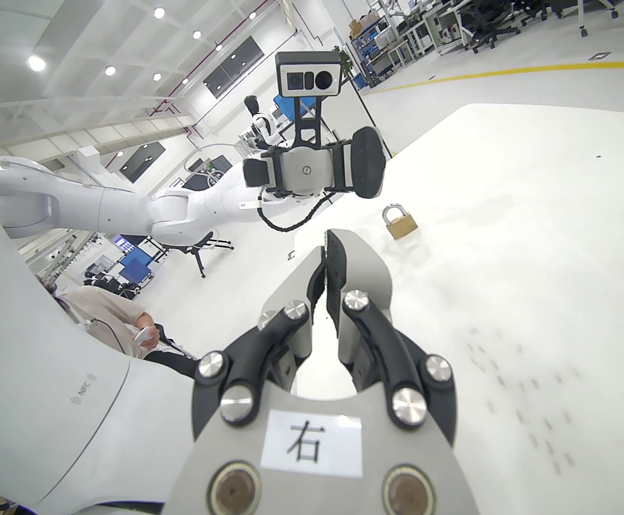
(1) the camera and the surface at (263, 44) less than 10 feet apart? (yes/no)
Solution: No
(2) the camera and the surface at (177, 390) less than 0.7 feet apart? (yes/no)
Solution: No
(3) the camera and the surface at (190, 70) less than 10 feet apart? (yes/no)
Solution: No
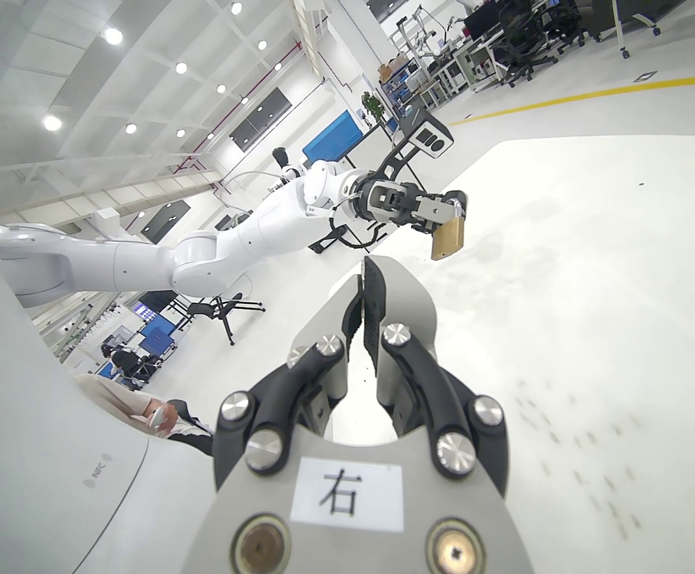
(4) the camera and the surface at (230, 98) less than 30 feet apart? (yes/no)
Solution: Yes
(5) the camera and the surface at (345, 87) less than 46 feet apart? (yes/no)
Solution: Yes
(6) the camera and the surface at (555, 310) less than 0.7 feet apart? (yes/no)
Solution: No
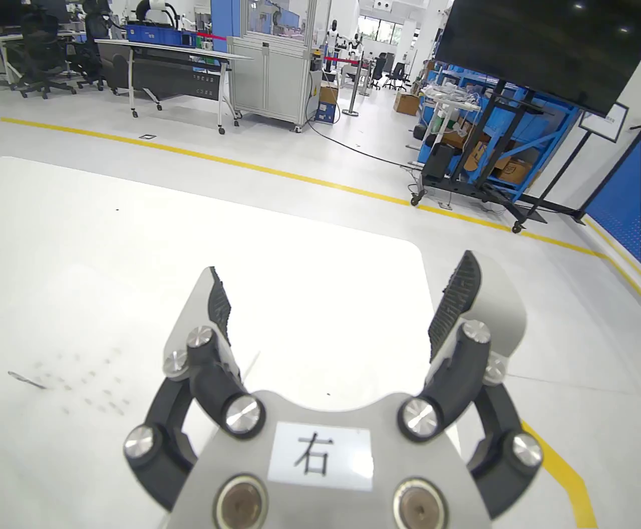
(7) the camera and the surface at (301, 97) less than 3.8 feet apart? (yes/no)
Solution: No
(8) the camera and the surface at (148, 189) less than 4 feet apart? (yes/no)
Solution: Yes
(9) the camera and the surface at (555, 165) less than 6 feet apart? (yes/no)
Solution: No
